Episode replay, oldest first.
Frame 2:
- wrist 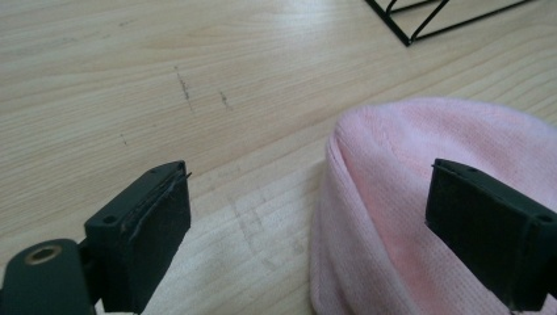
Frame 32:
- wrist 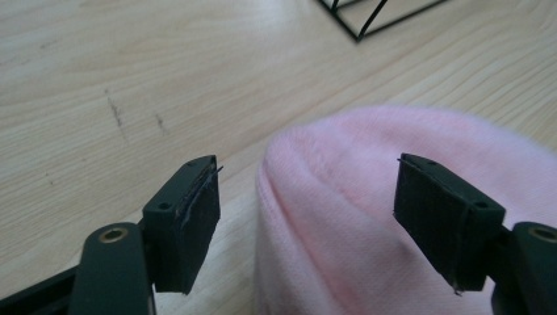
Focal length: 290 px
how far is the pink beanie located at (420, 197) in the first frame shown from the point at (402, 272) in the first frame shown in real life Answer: approximately 2.6 centimeters
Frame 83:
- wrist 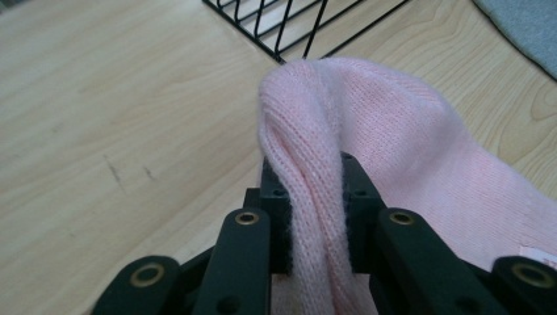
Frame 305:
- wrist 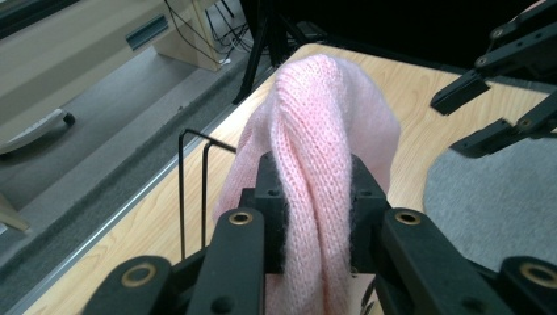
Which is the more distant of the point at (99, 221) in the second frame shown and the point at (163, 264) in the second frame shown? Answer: the point at (99, 221) in the second frame shown
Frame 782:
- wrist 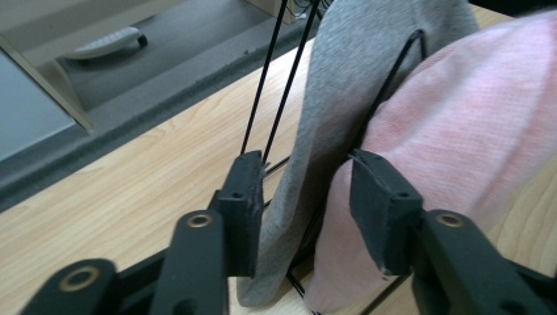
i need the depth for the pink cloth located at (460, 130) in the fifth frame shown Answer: approximately 9.2 centimeters
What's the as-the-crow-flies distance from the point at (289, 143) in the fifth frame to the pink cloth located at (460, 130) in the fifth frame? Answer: approximately 23.8 centimeters
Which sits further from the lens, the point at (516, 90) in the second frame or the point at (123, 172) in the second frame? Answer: the point at (516, 90) in the second frame
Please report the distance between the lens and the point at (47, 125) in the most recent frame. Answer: approximately 111.9 centimeters
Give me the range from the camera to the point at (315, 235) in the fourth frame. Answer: approximately 8.0 centimeters
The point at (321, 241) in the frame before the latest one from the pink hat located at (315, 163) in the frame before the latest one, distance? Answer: approximately 2.2 centimeters
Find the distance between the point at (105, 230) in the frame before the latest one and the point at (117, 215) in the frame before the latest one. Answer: approximately 6.4 centimeters
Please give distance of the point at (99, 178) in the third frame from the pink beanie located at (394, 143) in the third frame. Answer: approximately 21.0 centimeters
